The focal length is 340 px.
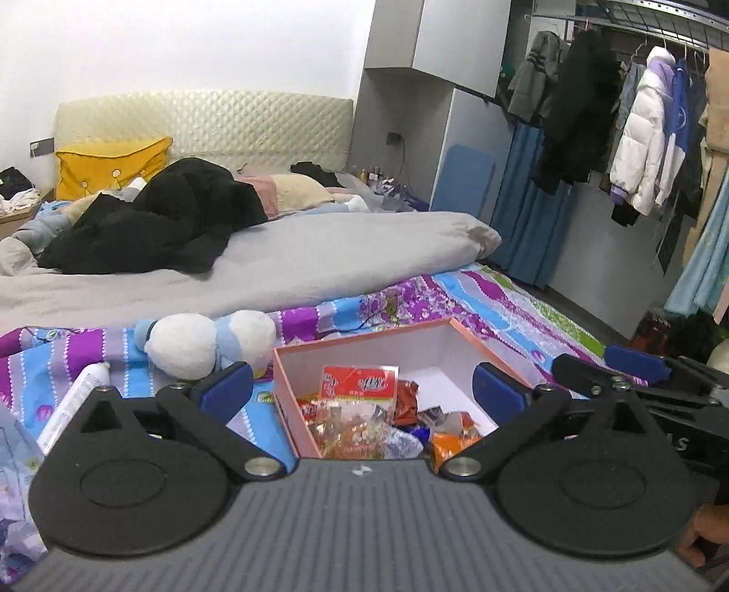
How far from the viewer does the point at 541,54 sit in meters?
1.225

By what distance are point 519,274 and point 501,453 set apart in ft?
8.722

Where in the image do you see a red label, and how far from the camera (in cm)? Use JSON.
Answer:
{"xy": [357, 384], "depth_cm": 46.4}

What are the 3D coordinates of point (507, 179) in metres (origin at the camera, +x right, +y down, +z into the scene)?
(1.100, -0.813, 2.372)

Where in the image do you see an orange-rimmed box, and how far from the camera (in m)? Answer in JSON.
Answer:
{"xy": [365, 338], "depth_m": 0.547}

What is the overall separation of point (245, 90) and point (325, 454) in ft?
6.156

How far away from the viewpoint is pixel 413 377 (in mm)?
634

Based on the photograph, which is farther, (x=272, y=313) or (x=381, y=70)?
(x=381, y=70)

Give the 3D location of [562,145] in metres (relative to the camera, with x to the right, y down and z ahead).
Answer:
(0.875, -0.621, 1.237)

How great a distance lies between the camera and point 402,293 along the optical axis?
84.3 centimetres

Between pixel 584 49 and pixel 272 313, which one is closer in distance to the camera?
pixel 272 313

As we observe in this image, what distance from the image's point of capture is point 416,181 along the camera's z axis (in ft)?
7.203

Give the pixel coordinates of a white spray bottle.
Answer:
(73, 406)

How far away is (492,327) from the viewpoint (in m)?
0.818

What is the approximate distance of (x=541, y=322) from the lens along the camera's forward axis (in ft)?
2.913

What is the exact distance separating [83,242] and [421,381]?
2.779 ft

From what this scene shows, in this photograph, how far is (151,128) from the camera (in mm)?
1403

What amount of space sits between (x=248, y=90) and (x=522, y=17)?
2005 millimetres

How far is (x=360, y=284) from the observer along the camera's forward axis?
32.51 inches

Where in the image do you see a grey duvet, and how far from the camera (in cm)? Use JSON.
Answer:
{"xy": [272, 263], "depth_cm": 82.9}

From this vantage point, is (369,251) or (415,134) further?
(415,134)
